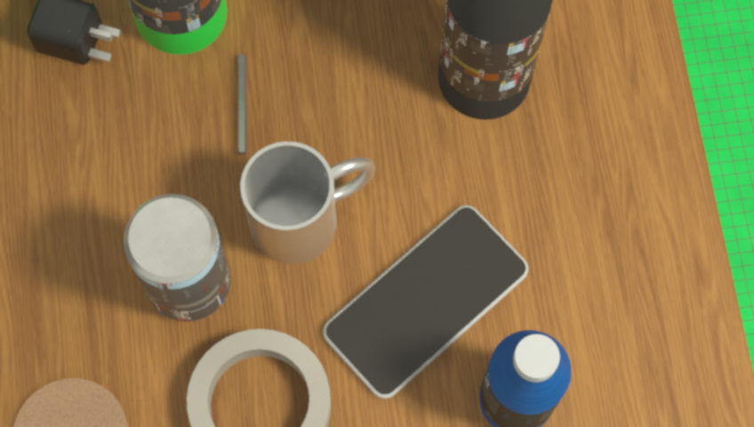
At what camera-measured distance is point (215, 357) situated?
1148 millimetres

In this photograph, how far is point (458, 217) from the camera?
1199 mm

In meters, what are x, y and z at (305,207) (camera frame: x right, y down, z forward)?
(-0.057, -0.005, 1.205)

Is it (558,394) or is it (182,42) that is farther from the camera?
(182,42)

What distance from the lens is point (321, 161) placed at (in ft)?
3.684

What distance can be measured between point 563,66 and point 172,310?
375mm

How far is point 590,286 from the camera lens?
1191mm

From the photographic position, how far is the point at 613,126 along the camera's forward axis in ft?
4.040

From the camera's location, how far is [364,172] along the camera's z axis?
3.807 ft

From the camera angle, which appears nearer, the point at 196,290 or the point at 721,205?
the point at 196,290

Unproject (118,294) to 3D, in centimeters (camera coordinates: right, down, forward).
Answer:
(-20.1, 6.3, 118.7)

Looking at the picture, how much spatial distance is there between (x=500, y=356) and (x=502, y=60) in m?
0.219

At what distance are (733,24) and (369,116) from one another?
117.2 centimetres

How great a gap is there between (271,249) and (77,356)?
0.559 ft

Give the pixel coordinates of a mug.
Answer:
[295,198]

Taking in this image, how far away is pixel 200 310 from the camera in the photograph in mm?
1152

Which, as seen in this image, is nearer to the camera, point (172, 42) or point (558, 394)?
point (558, 394)

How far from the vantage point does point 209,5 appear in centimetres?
119.4
